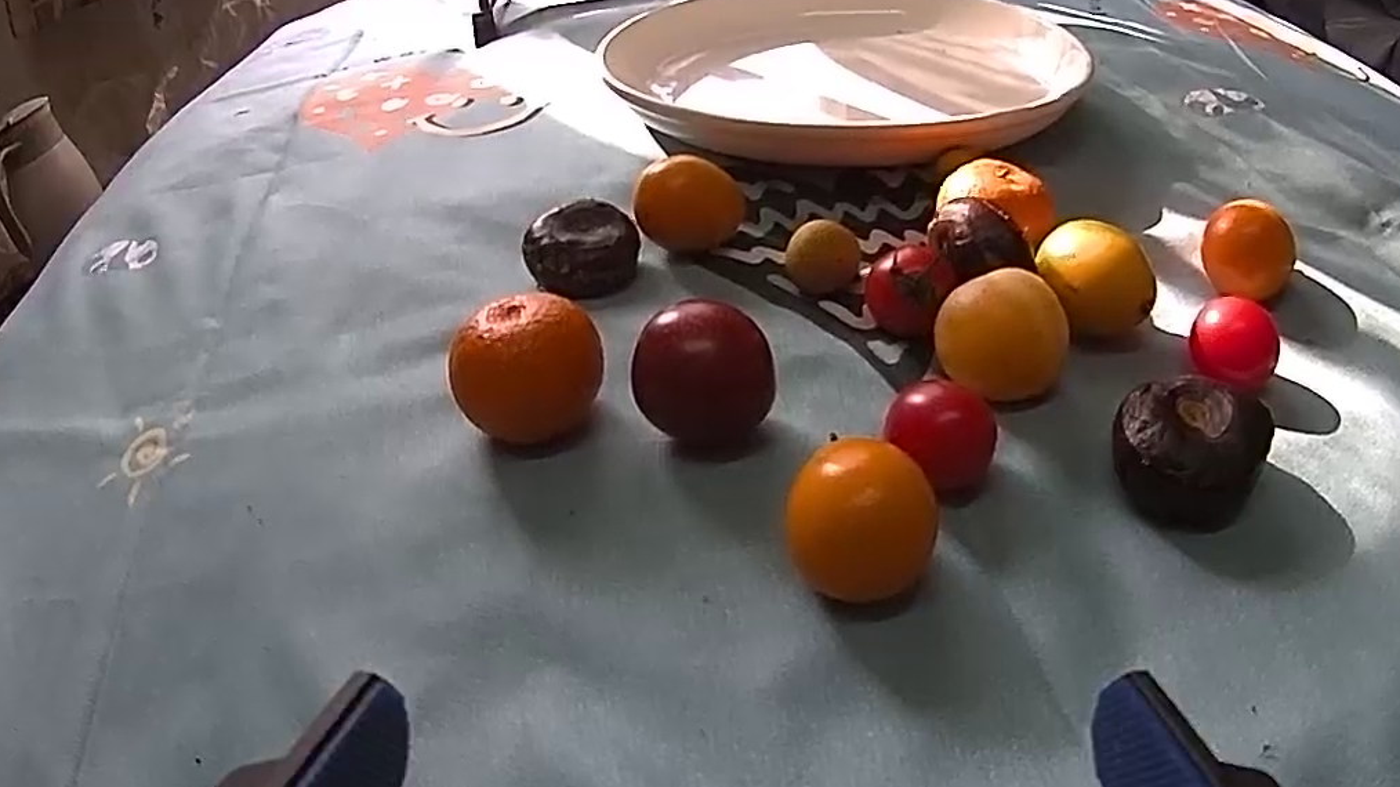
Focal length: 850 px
Image-space vertical direction needed to move the white plate at (789, 66) onto the orange fruit at (528, 354): up or down?
1) up 2) down
Answer: 2) down
Quick one: is the orange fruit at (528, 354) farther from the lens than the white plate at (789, 66), or closer?
1) closer 2) farther
Answer: 1) closer
Horizontal direction for moving the cherry tomato at (942, 423) to the orange fruit at (528, 354)? (left/right)
1) right 2) left
Answer: 2) left
i need to know: does the orange-yellow fruit at (1004, 329) go farther from the camera or closer to the camera when it's moved to the white plate at (789, 66)?
1) farther 2) closer
Answer: 1) farther
